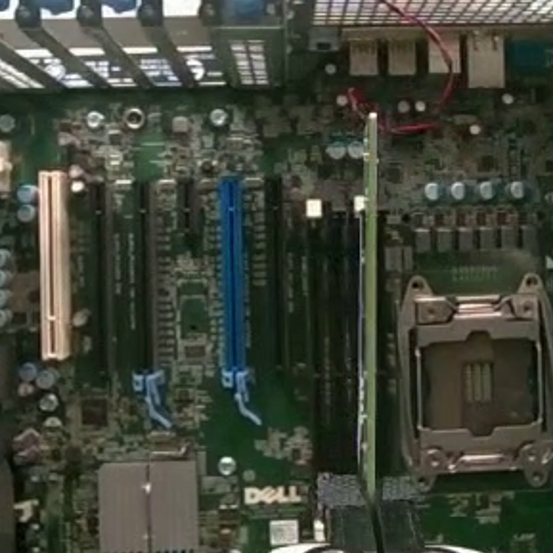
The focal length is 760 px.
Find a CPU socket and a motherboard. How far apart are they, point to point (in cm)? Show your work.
CPU socket: at (479, 368), depth ≈ 36.0 cm
Motherboard: at (335, 286), depth ≈ 35.8 cm
Offset across the image ≈ 7.9 cm
Depth offset = 36.0 - 35.8 = 0.2 cm
Straight-line distance = √(offset across the image² + depth offset²) = √(7.9² + 0.2²) = 7.9 cm
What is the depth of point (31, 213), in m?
0.346
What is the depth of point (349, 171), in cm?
36.2
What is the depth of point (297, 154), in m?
0.361
